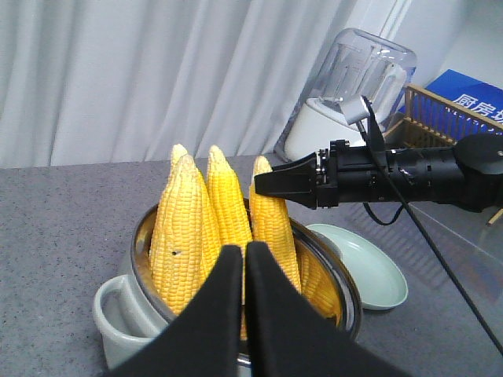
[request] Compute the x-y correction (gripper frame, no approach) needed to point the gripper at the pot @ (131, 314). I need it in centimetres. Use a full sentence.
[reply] The in-plane displacement from the gripper axis to the pot @ (131, 314) amounts to 8.7 centimetres to the left and 15.2 centimetres down.
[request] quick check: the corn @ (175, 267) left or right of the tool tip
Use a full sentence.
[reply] The corn @ (175, 267) is positioned to the gripper's left.
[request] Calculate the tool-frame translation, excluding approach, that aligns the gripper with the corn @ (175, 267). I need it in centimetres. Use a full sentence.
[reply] To line the gripper up with the corn @ (175, 267) in its own frame, it should move 5.8 centimetres to the left and 14.1 centimetres down.
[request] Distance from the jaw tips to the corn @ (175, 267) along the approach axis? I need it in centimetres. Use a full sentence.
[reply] In the gripper's forward direction, the gap from the tips to the corn @ (175, 267) measures 20.3 centimetres.
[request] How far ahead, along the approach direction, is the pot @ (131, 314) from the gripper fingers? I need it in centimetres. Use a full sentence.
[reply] The fingertips would draw level with the pot @ (131, 314) after a forward move of 15.5 centimetres.
